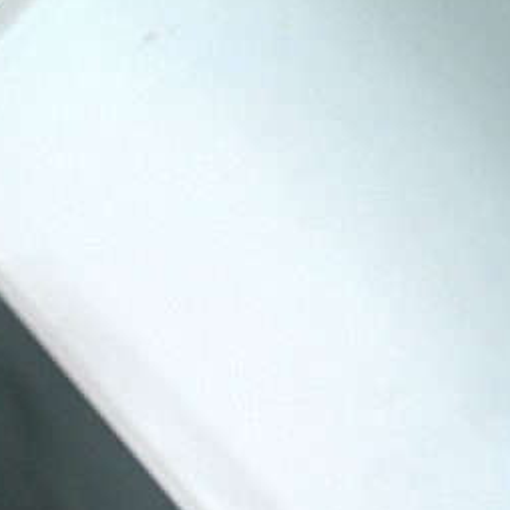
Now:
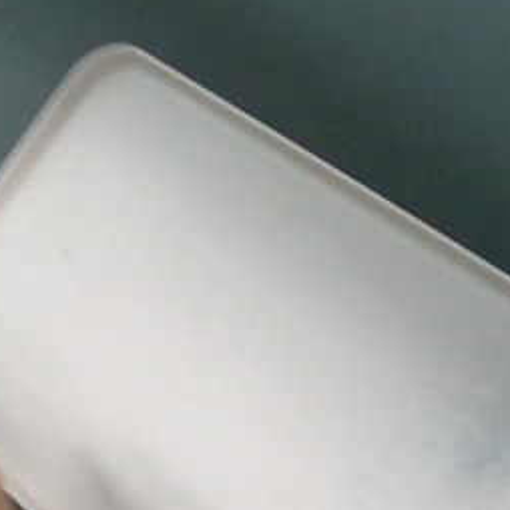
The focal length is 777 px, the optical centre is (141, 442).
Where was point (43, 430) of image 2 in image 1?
[88, 267]
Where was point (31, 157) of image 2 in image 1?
out of view
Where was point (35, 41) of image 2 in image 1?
out of view
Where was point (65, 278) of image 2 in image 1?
[145, 69]
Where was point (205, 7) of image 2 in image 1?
out of view
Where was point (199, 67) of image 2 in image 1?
out of view
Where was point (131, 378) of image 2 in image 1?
[216, 218]
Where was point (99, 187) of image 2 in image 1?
out of view
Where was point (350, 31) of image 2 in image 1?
out of view
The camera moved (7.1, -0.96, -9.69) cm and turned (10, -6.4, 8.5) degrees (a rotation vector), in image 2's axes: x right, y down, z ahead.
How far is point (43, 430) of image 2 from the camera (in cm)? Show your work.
In image 1: (88, 267)
Lens distortion: small
Without the rotation = (88, 267) rotated by (-10, 6.4, -8.5) degrees = (160, 408)
Disparity in x = 160 − 43 = 117 px
Pixels from centre = 160 − 141 = 19 px
Depth = (focal length × move right − pixels from centre × move ahead) ÷ disparity = (777 × 7.1 − 19 × (-9.69)) ÷ 117 = (5516.7 − (-184.11)) ÷ 117 = 5700.81 ÷ 117 = 48.7 cm
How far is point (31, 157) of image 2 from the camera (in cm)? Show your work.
In image 1: out of view, so can't triangulate
Depth by eye ≈ 50.8 cm
